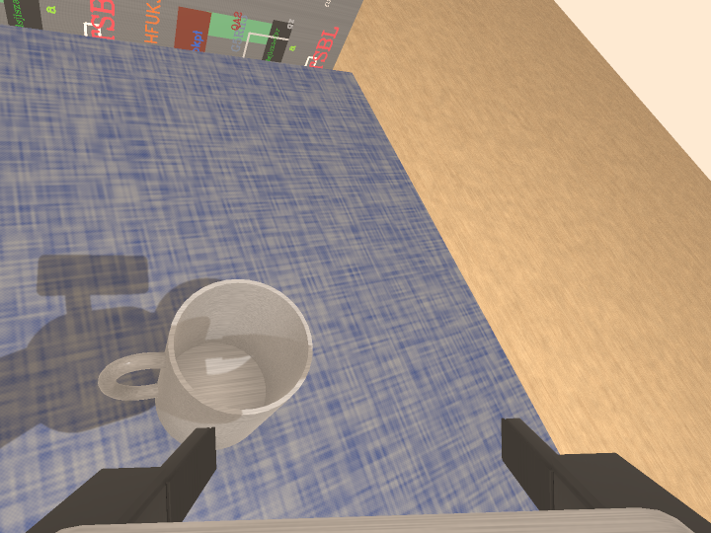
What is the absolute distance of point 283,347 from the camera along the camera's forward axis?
0.331 meters

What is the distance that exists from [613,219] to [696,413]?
110.0 cm

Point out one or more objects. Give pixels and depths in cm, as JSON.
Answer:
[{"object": "mug", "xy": [222, 361], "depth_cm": 37.1}]

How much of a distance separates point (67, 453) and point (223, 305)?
5.71 inches

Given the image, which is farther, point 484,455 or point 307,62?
point 307,62

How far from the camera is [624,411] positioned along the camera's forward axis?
1.680 metres

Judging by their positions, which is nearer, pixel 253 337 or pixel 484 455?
pixel 253 337

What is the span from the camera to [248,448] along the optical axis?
0.348 m

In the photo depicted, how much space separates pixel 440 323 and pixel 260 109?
1.182 ft

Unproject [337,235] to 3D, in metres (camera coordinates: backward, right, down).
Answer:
(-0.508, -0.022, -0.037)

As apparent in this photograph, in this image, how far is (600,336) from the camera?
73.36 inches

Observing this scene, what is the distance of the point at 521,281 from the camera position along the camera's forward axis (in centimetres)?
182.3

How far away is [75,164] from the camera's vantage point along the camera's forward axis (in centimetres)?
41.2

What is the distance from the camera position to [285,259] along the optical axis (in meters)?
0.459

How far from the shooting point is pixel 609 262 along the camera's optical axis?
2.221 metres

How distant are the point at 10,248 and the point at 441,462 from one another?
1.387 ft

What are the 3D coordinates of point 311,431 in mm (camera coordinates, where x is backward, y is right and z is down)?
(-377, -39, 145)
